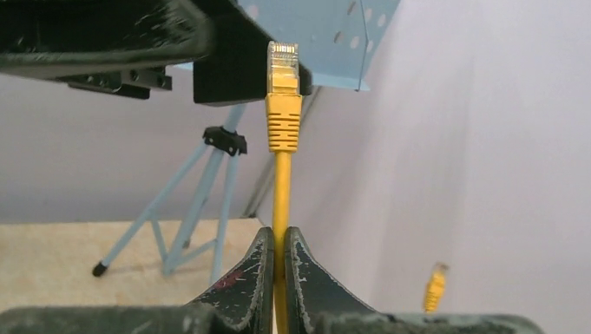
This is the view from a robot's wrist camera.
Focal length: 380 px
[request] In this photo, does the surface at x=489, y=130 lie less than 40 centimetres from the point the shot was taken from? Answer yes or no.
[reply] no
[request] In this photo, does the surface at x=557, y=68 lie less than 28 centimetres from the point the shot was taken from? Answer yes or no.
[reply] no
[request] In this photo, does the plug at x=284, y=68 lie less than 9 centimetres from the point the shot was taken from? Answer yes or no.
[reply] no
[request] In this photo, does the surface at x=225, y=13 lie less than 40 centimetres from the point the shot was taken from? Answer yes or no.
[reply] yes
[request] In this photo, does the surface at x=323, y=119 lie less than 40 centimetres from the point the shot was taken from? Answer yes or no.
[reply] no
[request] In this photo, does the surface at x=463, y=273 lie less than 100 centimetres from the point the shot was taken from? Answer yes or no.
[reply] yes
